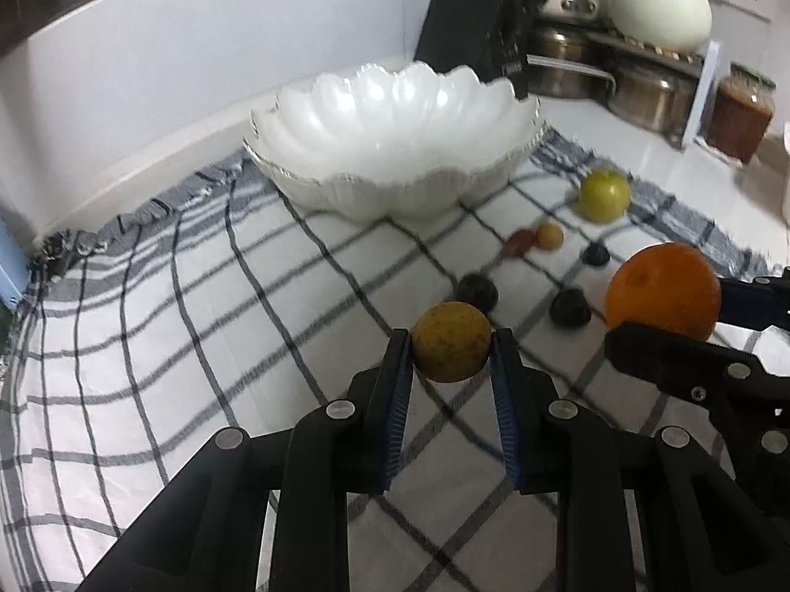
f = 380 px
**Turning the image 90 degrees clockwise, in which half would the checked cloth at x=216, y=307 land, bottom or top?**
top

**For someone facing the camera, would it be right to tell them the small brownish-yellow round fruit at x=453, y=335 is on their right compared to the green fruit at x=606, y=191?**
yes

**In the camera image, which way should you not move to go from the green fruit at x=606, y=191 toward the small brownish-yellow round fruit at x=453, y=335, right or left?**
right

**Splitting the image down the middle and listing items per half, on which half's list, left or right, does the checked cloth at x=216, y=307 appear?**
left

